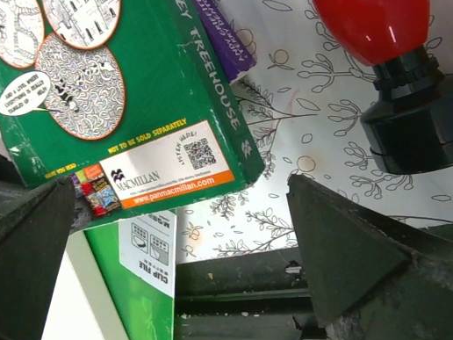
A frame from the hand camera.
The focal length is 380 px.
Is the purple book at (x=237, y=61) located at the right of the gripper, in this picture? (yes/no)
Yes.
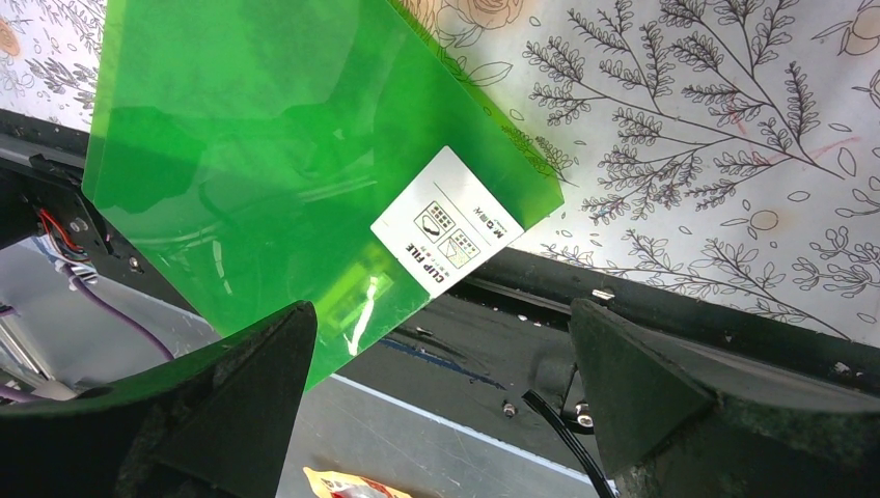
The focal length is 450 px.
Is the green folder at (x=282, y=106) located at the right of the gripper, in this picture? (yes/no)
No.
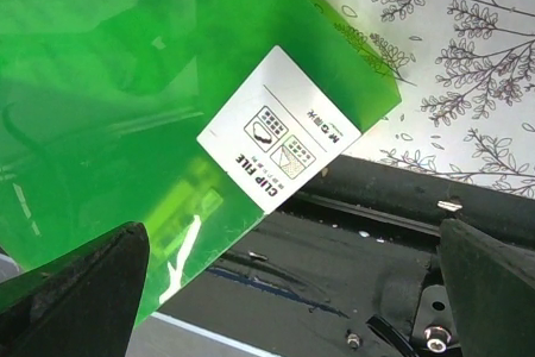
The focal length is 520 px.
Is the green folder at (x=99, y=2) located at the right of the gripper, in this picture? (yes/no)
No.
